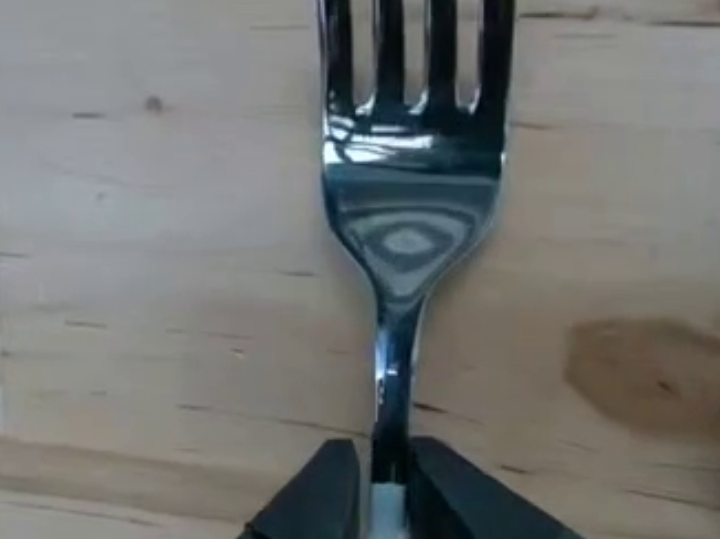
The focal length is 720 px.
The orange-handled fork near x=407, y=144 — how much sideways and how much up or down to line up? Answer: 0 cm to the right, 5 cm up
